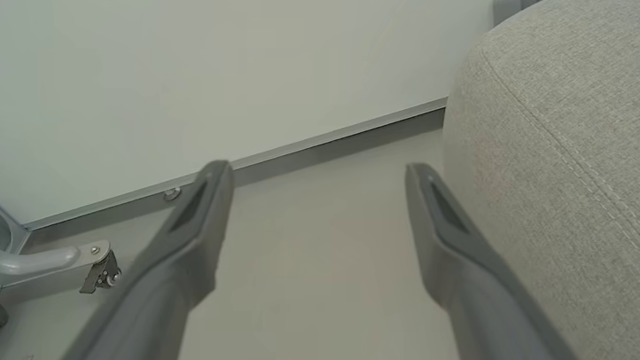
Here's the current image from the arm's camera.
Question: Is the surface at (408, 51) at less than 0.3 m from the camera? Answer in JSON.
Answer: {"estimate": false}

Question: Determine whether the surface at (378, 322) is positioned at a distance of less than 0.3 m from the camera. Answer in JSON.
Answer: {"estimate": false}

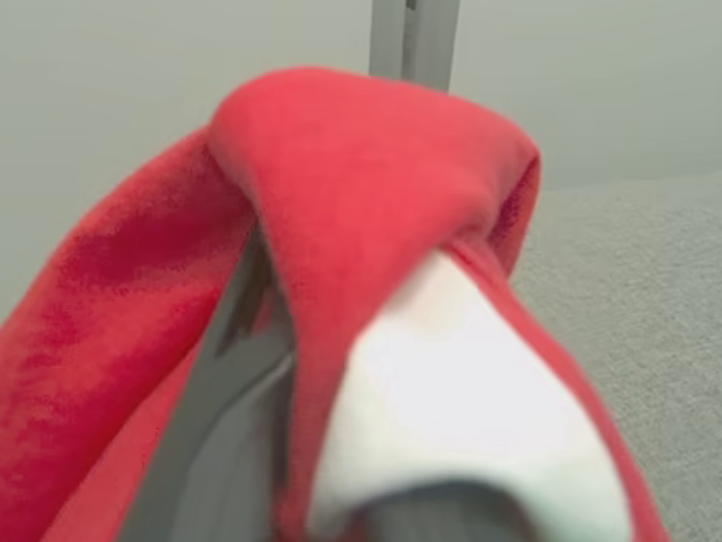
Question: Is the clothing at (373, 186) at less than 0.2 m from the camera? Answer in JSON.
Answer: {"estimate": true}

Question: Determine whether the surface at (462, 393) is positioned at a distance of less than 0.05 m from the camera. Answer in JSON.
Answer: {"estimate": false}

